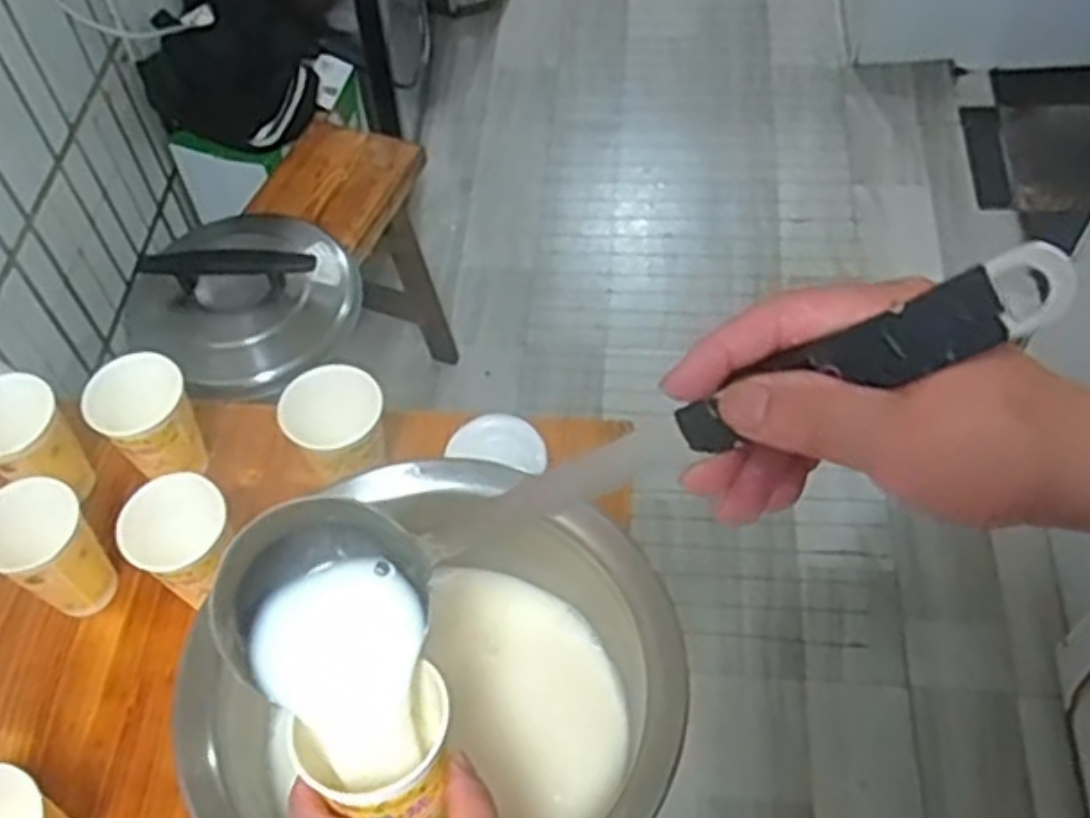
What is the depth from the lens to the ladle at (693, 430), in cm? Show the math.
Edges: (222, 655), (1045, 243)
Physical size across the line of sight ≈ 34.1 cm
Size in pixels = √((1045 − 222)² + (655 − 243)²) = 920 px
Focal length ≈ 1010 px
Depth = focal length × physical size / size in pixels = 1010 × 34.1 / 920 = 37.4 cm
